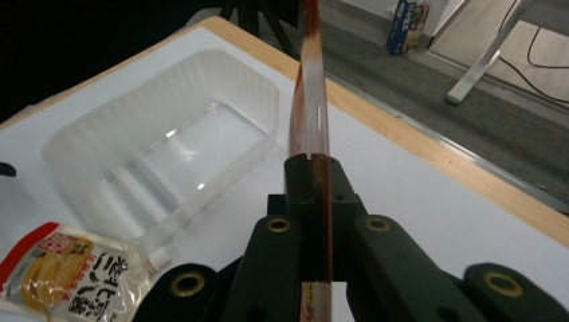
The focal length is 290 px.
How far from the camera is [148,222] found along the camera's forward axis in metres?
0.35

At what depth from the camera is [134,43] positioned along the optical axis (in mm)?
1219

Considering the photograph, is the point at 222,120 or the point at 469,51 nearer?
the point at 222,120

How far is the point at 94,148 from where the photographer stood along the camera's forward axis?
33.9 centimetres

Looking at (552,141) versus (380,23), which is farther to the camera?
(380,23)

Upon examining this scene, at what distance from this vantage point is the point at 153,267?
307mm

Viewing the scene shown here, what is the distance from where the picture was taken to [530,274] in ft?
1.02

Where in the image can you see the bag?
(310, 81)

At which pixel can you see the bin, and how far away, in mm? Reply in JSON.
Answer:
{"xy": [168, 144], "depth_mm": 409}

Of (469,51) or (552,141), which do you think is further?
(469,51)

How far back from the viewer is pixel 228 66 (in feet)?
1.29

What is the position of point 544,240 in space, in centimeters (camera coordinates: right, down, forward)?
(30.0, 9.3, 33.4)

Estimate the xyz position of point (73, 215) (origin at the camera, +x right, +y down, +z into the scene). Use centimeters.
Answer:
(-25.5, 6.6, 35.0)

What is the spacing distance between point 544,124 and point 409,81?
23.59 inches

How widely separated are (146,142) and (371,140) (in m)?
0.31

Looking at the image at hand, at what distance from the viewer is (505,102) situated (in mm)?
1355

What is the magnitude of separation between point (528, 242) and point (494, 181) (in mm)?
91

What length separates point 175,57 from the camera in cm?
51.9

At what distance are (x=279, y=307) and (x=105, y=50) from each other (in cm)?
136.9
